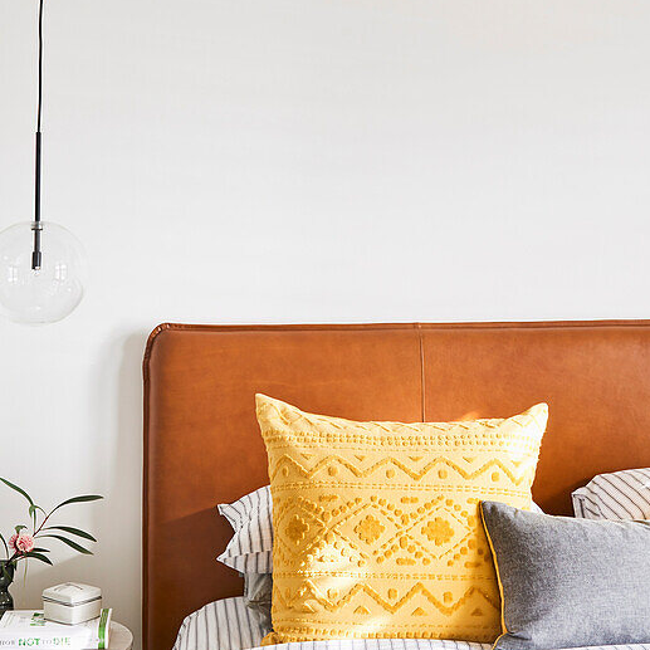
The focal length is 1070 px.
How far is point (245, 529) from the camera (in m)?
2.379
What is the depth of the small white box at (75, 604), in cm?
234.8
